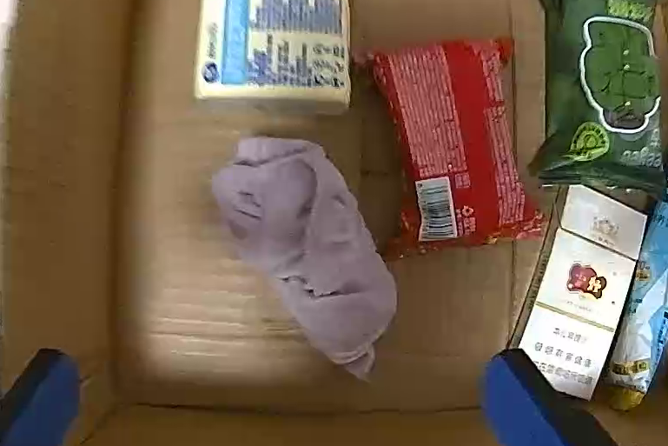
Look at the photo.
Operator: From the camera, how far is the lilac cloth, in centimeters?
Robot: 20.8 centimetres
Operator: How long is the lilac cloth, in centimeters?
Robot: 10.9 centimetres
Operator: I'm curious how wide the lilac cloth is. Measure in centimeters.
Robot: 4.3 centimetres
